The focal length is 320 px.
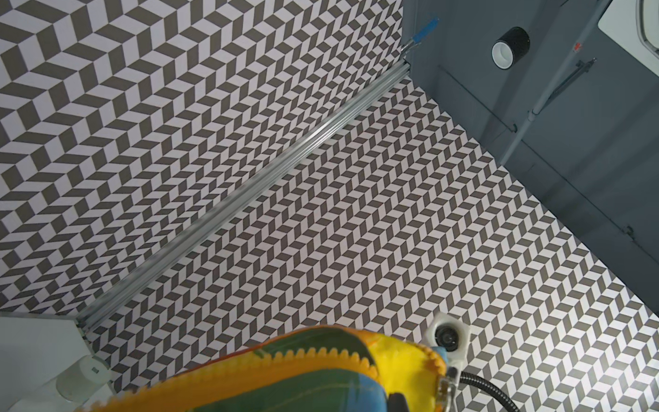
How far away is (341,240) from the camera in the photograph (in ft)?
2.394

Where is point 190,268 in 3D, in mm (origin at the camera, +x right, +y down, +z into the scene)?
(-306, 138, 769)

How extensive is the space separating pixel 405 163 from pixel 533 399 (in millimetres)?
541

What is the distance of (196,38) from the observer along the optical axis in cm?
50.8

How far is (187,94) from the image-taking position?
0.556 m

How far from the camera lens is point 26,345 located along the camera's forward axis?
57.4 centimetres

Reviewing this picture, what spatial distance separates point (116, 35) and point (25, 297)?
18.53 inches

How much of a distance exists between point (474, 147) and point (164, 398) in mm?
784

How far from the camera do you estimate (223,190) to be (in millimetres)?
765

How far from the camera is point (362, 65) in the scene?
2.527 feet

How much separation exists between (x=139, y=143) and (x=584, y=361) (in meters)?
0.896

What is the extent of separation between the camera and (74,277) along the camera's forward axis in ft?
2.186

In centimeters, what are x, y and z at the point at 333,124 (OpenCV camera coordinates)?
(2.3, -18.9, 82.1)

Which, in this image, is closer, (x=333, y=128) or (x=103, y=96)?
(x=103, y=96)

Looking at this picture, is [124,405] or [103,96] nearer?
[124,405]

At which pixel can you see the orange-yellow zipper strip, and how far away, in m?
(234, 364), 0.086 m

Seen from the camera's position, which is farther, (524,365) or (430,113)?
(430,113)

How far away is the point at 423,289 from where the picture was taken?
66.0 centimetres
